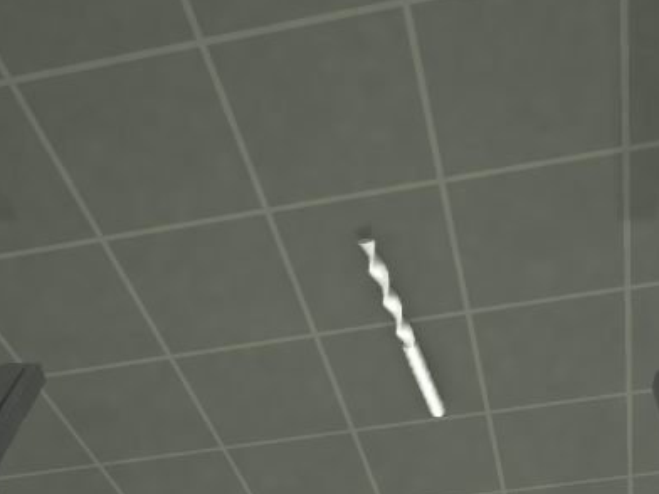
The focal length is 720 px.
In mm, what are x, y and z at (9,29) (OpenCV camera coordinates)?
(-46, -32, 112)

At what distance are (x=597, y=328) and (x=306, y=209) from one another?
63 millimetres

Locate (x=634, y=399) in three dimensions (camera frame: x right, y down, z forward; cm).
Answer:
(6.6, 3.3, 15.1)

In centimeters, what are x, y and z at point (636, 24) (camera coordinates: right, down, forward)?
(4.5, -3.3, 10.2)

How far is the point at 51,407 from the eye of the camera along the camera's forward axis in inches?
6.49

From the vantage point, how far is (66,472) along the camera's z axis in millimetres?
180

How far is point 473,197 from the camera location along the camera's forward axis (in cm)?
12.3

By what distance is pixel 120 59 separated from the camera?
11.3cm

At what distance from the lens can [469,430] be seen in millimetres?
161

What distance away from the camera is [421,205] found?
0.409ft

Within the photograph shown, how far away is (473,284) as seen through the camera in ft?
0.442

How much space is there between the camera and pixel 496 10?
10.3cm

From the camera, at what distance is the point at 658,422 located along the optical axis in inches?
6.10
